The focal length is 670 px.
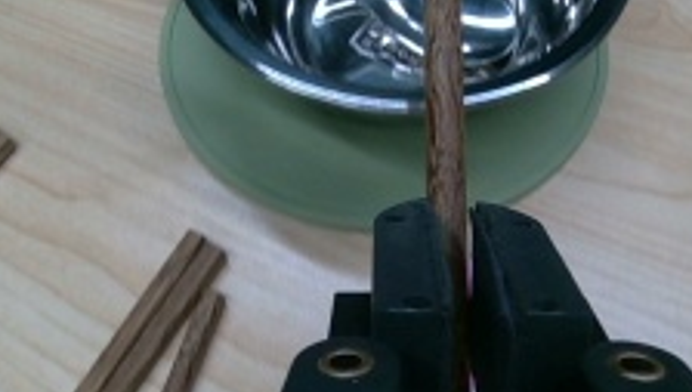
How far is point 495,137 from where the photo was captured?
0.223m

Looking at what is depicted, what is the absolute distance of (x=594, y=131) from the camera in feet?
0.748

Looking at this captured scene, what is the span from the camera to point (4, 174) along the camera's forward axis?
230 mm

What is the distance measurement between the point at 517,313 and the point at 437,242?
0.019m

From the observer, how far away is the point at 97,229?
0.715 ft

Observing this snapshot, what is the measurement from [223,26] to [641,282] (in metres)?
0.144

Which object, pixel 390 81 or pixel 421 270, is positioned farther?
pixel 390 81

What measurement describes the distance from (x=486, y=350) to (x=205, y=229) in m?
0.145

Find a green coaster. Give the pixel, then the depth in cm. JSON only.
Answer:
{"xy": [270, 143], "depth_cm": 22.6}

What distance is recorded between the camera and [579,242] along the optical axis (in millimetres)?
207

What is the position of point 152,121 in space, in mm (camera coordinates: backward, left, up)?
(-239, 66, 25)

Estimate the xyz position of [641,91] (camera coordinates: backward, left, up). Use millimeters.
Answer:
(-236, -106, 38)

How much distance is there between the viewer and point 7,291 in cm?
20.9

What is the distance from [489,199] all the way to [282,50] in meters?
0.081

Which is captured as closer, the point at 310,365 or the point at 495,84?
the point at 310,365

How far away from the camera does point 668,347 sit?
0.618 feet

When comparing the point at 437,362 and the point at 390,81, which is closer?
the point at 437,362

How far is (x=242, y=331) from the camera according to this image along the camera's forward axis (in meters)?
0.198

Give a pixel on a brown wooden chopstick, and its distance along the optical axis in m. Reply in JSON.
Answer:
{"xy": [443, 54], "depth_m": 0.114}
